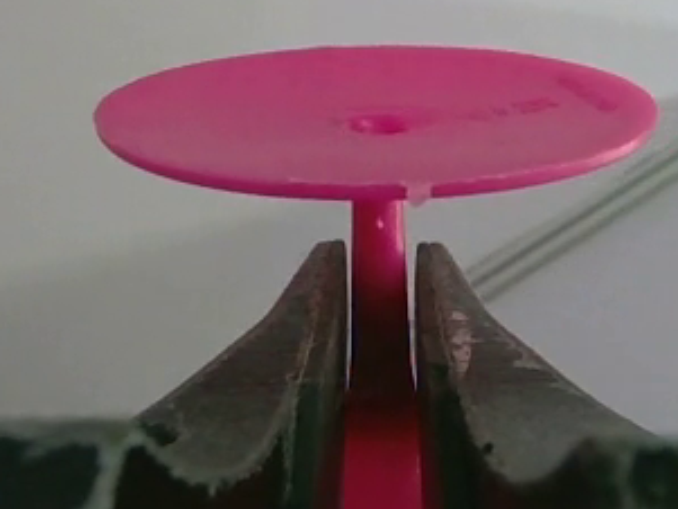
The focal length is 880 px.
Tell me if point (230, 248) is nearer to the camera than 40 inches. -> Yes.
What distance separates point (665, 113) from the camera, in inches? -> 34.4 inches or so.
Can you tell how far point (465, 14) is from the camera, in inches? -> Close to 25.4 inches.
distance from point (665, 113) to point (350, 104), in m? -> Straight line: 0.832 meters.
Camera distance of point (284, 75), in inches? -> The camera is 5.3 inches from point (284, 75).
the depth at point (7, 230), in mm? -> It's 643 millimeters away.
